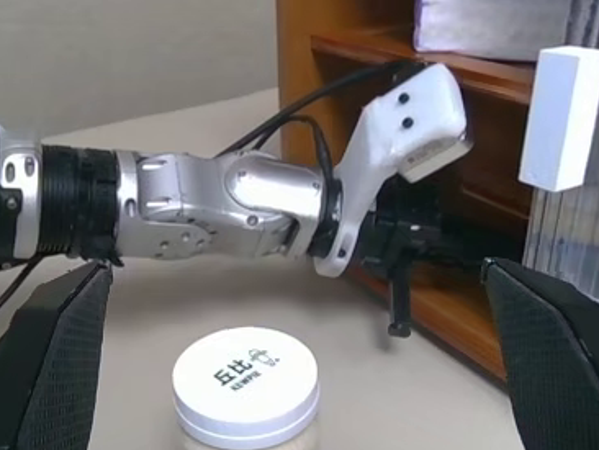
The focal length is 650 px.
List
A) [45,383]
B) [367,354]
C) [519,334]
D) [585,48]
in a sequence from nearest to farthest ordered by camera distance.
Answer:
[45,383] < [519,334] < [585,48] < [367,354]

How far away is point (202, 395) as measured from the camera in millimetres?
237

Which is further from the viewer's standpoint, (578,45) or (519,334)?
(578,45)

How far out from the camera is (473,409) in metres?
0.355

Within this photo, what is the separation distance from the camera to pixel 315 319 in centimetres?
43.2

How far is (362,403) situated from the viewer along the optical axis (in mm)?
365

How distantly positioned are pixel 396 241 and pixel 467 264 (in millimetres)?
52

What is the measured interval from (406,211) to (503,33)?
0.112 metres

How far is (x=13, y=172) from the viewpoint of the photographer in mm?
299

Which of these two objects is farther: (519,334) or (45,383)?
(519,334)

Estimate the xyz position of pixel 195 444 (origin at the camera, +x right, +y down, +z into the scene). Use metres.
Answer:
(-0.039, 0.083, 0.238)

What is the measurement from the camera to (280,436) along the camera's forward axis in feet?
0.765

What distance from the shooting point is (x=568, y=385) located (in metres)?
0.083

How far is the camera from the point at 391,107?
307 millimetres

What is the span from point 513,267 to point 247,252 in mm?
253

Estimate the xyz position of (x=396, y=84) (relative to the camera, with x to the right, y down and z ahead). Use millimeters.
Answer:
(47, -69, 325)

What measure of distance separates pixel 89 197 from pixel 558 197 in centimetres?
22.5

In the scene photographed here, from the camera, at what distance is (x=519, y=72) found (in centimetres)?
33.9

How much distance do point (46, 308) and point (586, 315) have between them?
0.237 ft

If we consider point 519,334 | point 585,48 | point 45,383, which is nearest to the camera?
point 45,383

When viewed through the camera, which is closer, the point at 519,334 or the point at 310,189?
the point at 519,334

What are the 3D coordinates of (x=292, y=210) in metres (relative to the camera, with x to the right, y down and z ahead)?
(-0.004, -0.008, 0.342)

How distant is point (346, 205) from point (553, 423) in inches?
10.00
